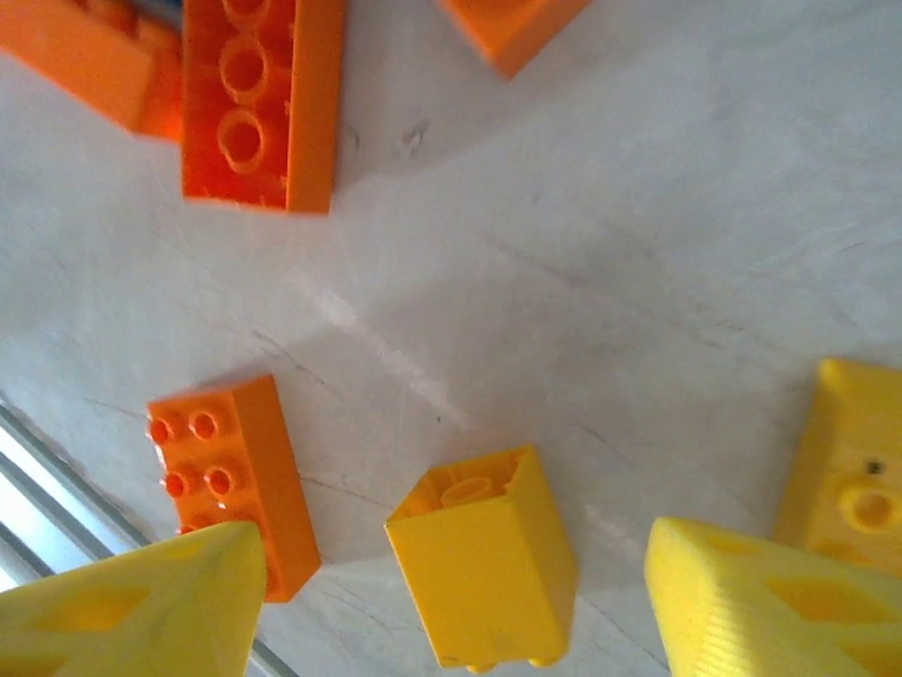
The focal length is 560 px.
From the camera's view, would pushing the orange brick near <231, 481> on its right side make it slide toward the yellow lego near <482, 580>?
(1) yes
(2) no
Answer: 2
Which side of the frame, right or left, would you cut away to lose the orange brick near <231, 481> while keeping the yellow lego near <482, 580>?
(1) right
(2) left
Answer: 2
